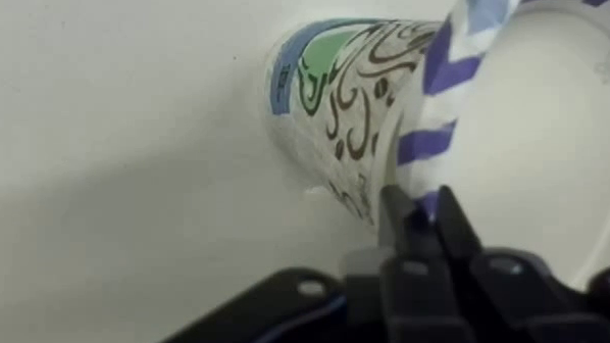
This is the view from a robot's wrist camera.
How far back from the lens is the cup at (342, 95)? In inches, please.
9.0 in
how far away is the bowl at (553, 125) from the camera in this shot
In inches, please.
8.2 in
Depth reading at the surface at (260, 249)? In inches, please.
13.0 in
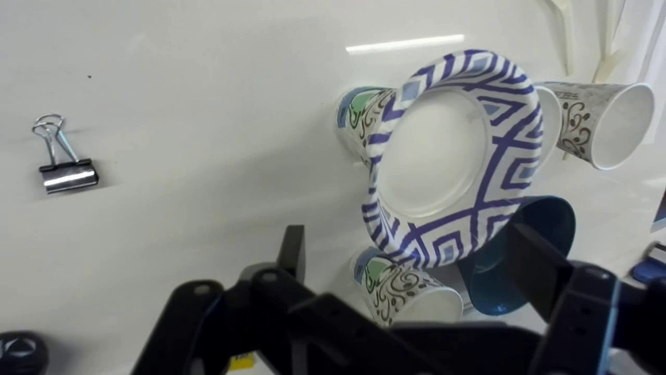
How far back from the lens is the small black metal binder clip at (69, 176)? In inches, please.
11.2 in
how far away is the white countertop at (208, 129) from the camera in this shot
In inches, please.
12.7 in
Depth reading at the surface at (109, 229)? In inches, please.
12.7 in
